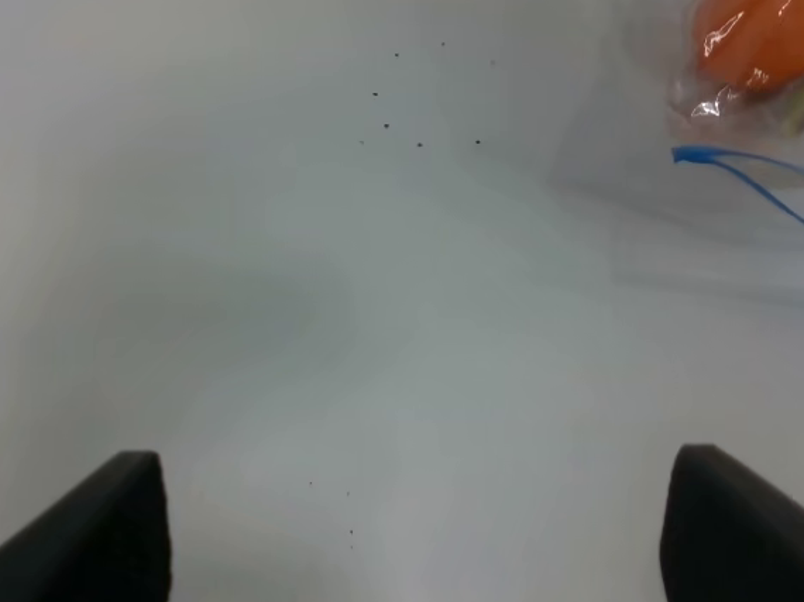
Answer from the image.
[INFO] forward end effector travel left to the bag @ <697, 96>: 39 cm
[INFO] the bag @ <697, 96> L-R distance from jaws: 17 cm right
